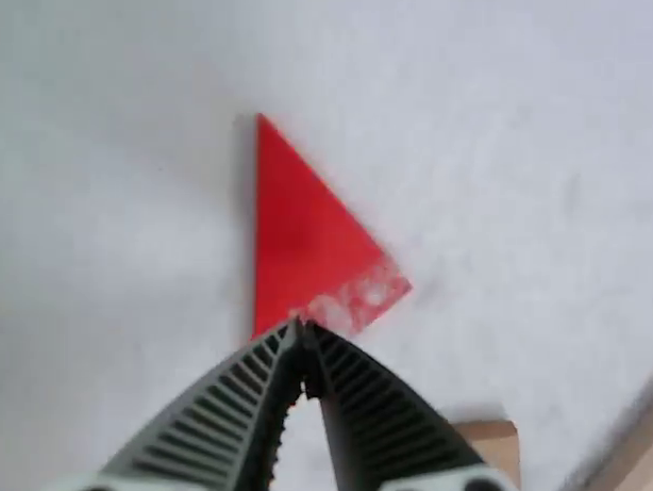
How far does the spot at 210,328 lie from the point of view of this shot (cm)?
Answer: Close to 16.2 centimeters.
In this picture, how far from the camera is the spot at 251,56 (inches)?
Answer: Maybe 5.5 inches.
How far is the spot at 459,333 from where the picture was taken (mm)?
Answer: 170 millimeters from the camera.
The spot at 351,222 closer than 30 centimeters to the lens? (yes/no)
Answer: Yes.
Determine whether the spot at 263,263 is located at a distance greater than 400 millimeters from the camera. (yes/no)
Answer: No.
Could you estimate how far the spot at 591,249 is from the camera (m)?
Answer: 0.167 meters, roughly.
